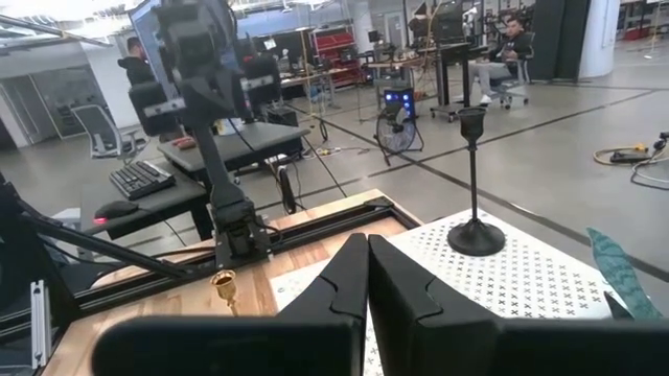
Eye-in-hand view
**gap between jaw tips and the gold holder seen at x=224, y=277 (inches)? Answer in a sentence.**
Measured from the fingertips, the gold holder seen at x=224, y=277 is 15.6 inches away.

